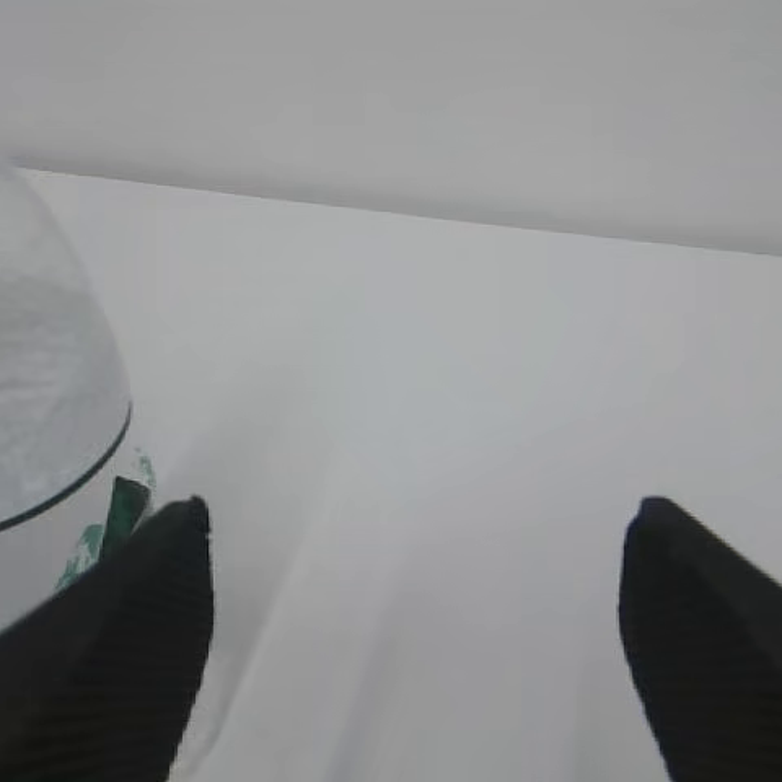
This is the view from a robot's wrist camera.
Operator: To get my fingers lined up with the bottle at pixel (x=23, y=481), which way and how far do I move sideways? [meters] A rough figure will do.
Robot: left 0.07
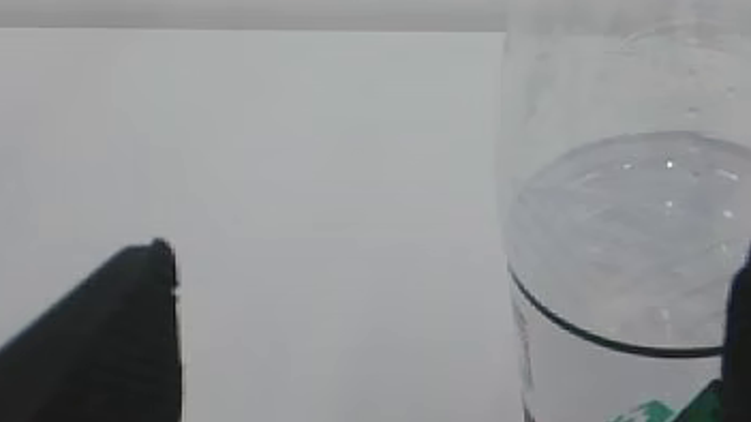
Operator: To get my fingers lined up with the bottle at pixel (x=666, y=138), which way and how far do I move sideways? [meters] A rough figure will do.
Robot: right 0.04
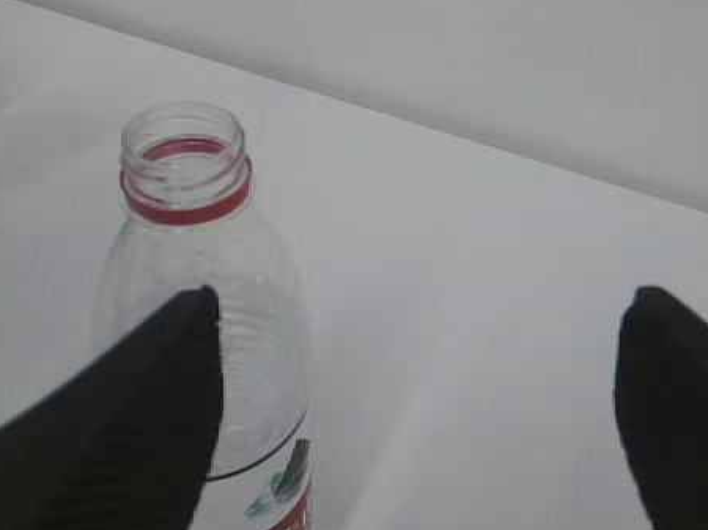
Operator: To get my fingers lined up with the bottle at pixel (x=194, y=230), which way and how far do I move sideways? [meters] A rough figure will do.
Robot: left 0.05
